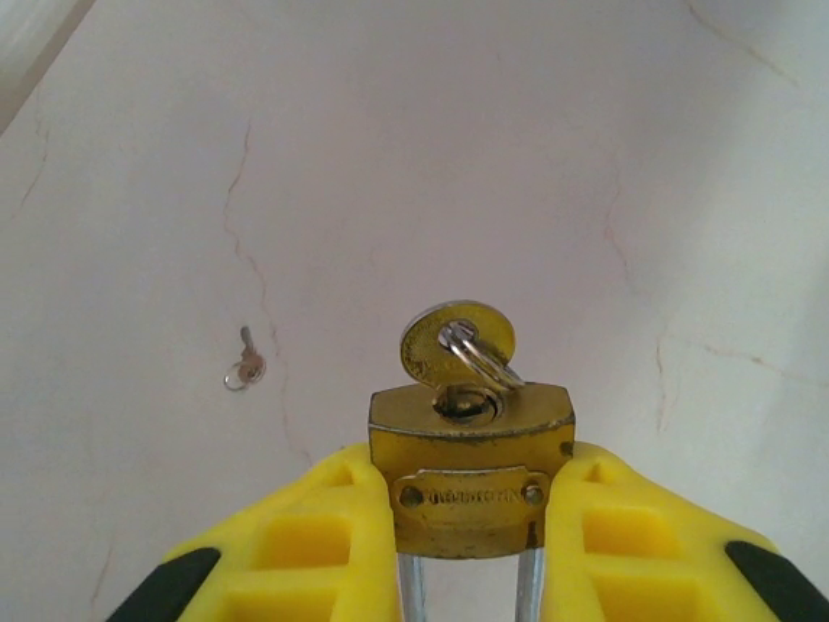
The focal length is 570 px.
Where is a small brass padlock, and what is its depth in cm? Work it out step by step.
Pixel: (470, 441)
Opposite edges: (471, 303), (471, 557)
Size in the image = 557 - 303 = 254 px
Physical size: about 3.8 cm
Depth = focal length * physical size / size in the image = 570 * 3.8 / 254 = 8.5 cm
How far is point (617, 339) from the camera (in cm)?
22.7
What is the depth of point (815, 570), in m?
0.182
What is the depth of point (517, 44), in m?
0.295
